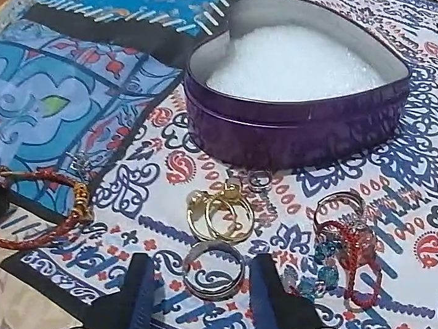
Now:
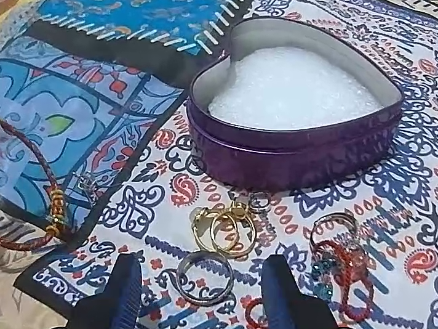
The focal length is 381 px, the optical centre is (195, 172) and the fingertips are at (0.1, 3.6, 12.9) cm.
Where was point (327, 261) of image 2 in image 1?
[331, 243]
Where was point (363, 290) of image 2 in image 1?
[370, 274]
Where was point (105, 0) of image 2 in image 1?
out of view
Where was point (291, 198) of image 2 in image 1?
[293, 177]
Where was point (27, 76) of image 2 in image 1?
[23, 57]
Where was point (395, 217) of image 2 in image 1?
[403, 197]
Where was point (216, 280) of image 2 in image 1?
[213, 262]
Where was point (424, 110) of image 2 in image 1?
[431, 91]
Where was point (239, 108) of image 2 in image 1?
[239, 82]
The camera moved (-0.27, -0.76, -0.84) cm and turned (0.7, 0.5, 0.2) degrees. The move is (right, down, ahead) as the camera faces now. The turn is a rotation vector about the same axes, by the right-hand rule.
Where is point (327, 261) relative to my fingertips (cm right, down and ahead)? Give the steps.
Same point in image 1: (331, 243)
Lens distortion: too large to triangulate
Depth by eye ≈ 14.0 cm
Right of the camera ≈ 5.1 cm
Down from the camera ≈ 3.5 cm
Offset = (right, down, depth) - fingertips = (5.1, 3.5, 14.0) - (0.1, 3.6, 12.9) = (5.0, -0.1, 1.1) cm
Between the fingers? no
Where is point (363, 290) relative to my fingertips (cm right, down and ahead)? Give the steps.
Same point in image 1: (370, 274)
Lens distortion: too large to triangulate
Depth by eye ≈ 12.9 cm
Right of the camera ≈ 6.3 cm
Down from the camera ≈ 4.4 cm
Offset = (right, down, depth) - fingertips = (6.3, 4.4, 12.9) - (0.1, 3.6, 12.9) = (6.2, 0.8, 0.0) cm
Between the fingers? no
